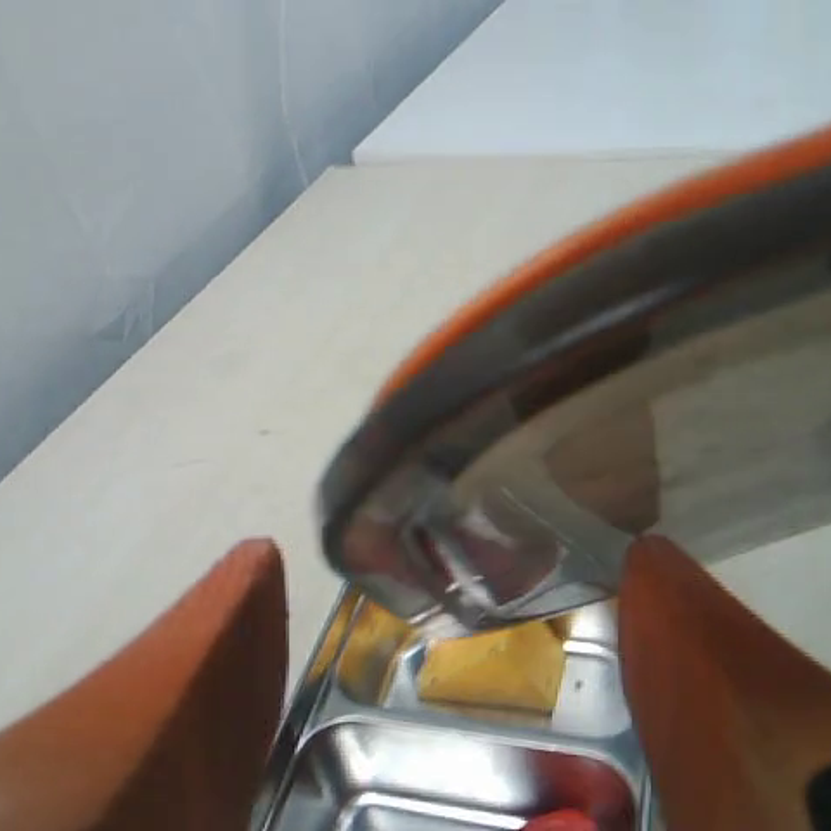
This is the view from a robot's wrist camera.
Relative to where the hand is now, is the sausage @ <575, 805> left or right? right
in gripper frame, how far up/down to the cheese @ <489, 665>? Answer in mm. down 189
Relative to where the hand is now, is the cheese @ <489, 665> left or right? right
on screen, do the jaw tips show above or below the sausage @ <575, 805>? above
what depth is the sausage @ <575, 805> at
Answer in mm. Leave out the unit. 351
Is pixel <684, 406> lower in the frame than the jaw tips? no
